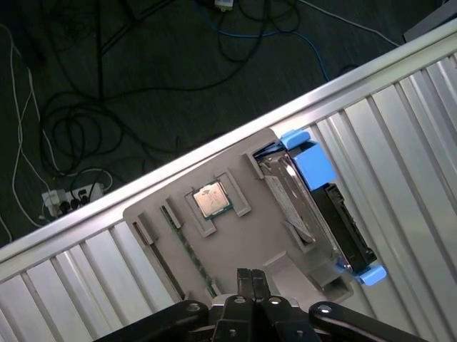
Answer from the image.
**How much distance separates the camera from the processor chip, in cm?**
The depth of the processor chip is 32.7 cm.

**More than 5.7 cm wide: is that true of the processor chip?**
No

